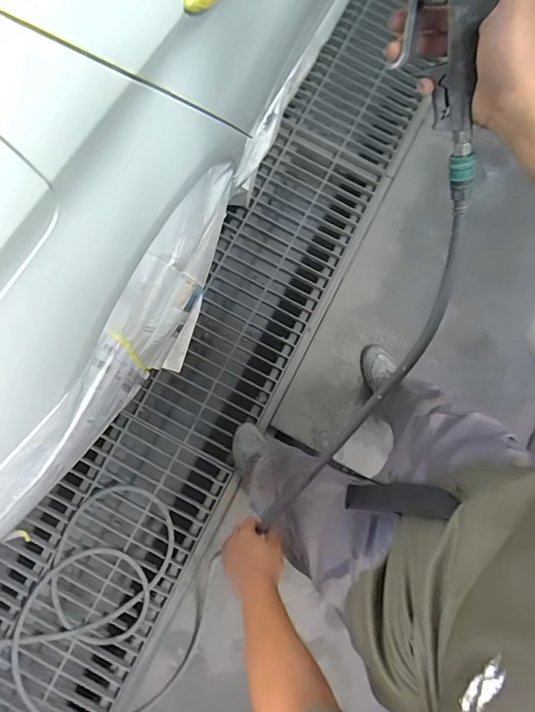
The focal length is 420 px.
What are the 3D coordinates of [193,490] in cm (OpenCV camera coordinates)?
(-23.1, 40.5, 128.7)

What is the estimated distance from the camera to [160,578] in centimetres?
123.8

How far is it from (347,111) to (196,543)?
1571 mm

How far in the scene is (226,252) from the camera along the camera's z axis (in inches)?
54.26

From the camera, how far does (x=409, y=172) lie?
5.201 ft

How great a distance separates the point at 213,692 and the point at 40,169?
135.2cm

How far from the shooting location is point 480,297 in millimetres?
1482

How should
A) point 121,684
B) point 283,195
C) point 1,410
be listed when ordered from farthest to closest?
1. point 283,195
2. point 121,684
3. point 1,410

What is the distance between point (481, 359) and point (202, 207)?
3.581 feet

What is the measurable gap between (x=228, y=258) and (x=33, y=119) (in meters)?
0.947

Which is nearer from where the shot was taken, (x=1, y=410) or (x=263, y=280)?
(x=1, y=410)

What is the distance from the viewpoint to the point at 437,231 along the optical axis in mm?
1563

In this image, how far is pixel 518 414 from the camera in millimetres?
1408

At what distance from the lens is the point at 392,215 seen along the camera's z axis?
1.551m

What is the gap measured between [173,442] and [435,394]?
2.540ft

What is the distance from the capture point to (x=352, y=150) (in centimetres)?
152.1

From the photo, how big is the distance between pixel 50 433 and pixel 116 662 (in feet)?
2.944

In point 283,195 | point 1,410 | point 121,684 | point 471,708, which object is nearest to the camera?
point 471,708

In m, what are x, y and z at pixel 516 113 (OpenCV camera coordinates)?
(0.214, -0.212, 0.366)

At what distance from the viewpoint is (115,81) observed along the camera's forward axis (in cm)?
43.6

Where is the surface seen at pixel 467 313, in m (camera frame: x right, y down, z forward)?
(0.680, -0.154, 1.482)

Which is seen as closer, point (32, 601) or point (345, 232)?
point (32, 601)

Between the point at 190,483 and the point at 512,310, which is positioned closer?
the point at 190,483
